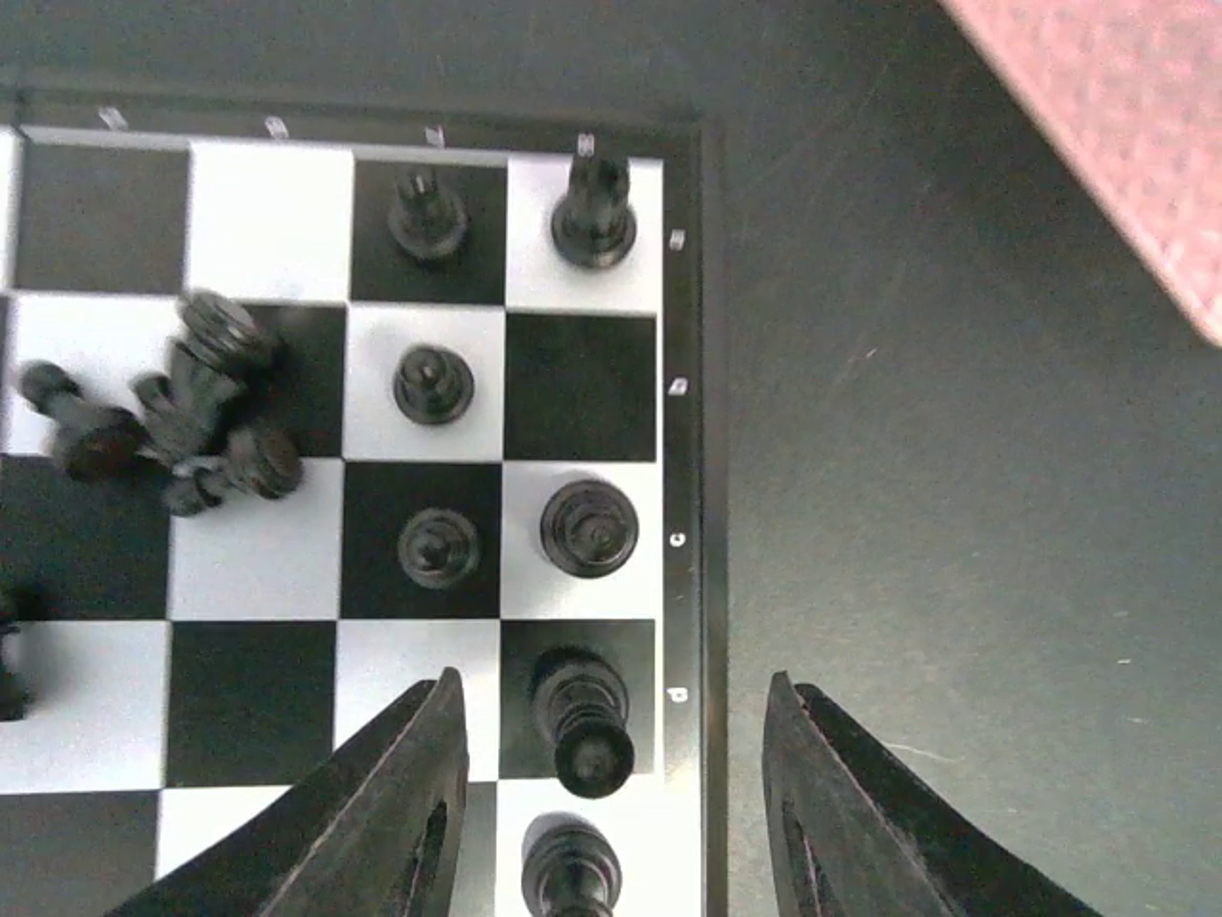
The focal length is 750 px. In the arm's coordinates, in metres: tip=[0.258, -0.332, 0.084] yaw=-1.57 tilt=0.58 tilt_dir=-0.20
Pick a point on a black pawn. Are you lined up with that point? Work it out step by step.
Black pawn: at (579, 696)
Where the gripper would land: (587, 663)
Error right in the image ≈ -0.002 m
Error up in the image ≈ -0.005 m
Image right, in the arm's axes = (cos(yaw), sin(yaw)) = (cos(-1.57), sin(-1.57)) = (0.001, -1.000)
Image up, in the arm's axes = (-sin(yaw), cos(yaw)) = (1.000, 0.001)
Move = error right * image right + error up * image up = -0.002 * (0.001, -1.000) + (-0.005) * (1.000, 0.001) = (-0.005, 0.002) m
New position = tip + move = (0.258, -0.332) + (-0.005, 0.002) = (0.253, -0.330) m
Distance to move = sqrt((-0.005)^2 + 0.002^2) = 0.005 m
Lined up (within 0.02 m)? 0.005 < 0.02, so yes
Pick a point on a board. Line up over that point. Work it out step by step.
Board: at (197, 658)
Where the gripper would land: (587, 663)
Error right in the image ≈ -0.075 m
Error up in the image ≈ 0.001 m
Image right, in the arm's axes = (cos(yaw), sin(yaw)) = (cos(-1.57), sin(-1.57)) = (0.001, -1.000)
Image up, in the arm's axes = (-sin(yaw), cos(yaw)) = (1.000, 0.001)
Move = error right * image right + error up * image up = -0.075 * (0.001, -1.000) + 0.001 * (1.000, 0.001) = (0.001, 0.075) m
New position = tip + move = (0.258, -0.332) + (0.001, 0.075) = (0.259, -0.257) m
Distance to move = sqrt(0.001^2 + 0.075^2) = 0.075 m
Lined up before moving (within 0.02 m)? 0.075 >= 0.02, so no
